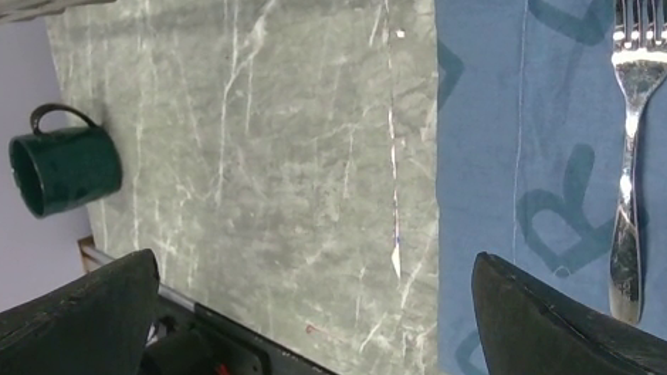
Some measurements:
[request] Would the gripper need to travel left to come in line with the fork at <643, 46>, which stays still?
Options: Yes | No
[reply] No
[request] Imagine someone sliding the fork at <643, 46> over to the blue lettered placemat at <530, 115>. Right or left, in the image?
Options: right | left
[reply] left
[request] Judging by the image, which way, down or up, should the fork at <643, 46> go to reach the blue lettered placemat at <530, 115>?
Options: up | down
[reply] down
[request] In the direction the gripper is pointing, would moving 0.05 m take the fingertips beyond the fork at <643, 46>?
Options: No | Yes
[reply] No
